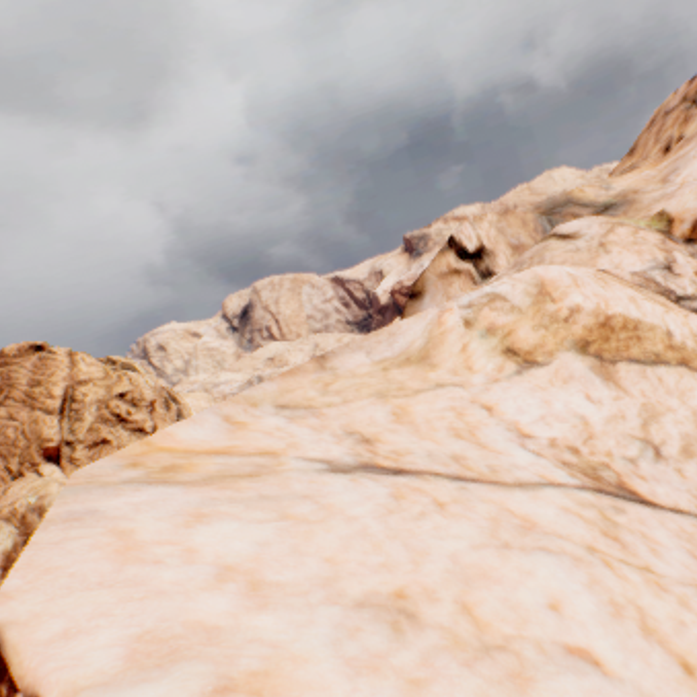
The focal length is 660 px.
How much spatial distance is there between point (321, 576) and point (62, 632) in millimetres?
1234

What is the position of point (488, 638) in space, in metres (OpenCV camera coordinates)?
(0.73, 1.49, 3.27)

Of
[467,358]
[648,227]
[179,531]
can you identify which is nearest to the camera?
[179,531]

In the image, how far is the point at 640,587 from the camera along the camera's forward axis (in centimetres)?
426

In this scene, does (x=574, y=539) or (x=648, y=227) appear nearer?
(x=574, y=539)

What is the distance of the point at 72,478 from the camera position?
4.88m

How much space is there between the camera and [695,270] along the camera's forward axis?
1176 cm

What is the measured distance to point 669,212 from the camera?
13.7m

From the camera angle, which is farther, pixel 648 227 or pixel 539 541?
pixel 648 227

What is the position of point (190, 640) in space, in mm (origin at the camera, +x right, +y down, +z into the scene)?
(-685, 1327, 3135)

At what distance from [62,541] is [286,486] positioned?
147cm

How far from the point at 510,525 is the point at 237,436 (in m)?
2.49

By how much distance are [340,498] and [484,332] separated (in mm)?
4375

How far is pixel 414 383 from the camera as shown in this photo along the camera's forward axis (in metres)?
7.71

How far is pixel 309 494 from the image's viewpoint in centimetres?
481

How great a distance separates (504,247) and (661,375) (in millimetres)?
10404

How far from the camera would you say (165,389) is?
71.5 metres

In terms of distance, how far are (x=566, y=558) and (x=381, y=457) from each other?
6.44 ft

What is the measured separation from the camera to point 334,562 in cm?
388

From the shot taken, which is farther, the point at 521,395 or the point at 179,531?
the point at 521,395

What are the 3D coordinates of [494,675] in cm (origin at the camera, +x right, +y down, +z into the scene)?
(69, 154, 298)

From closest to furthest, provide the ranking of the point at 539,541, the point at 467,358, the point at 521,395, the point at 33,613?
the point at 33,613 → the point at 539,541 → the point at 521,395 → the point at 467,358

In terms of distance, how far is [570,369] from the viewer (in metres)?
8.38
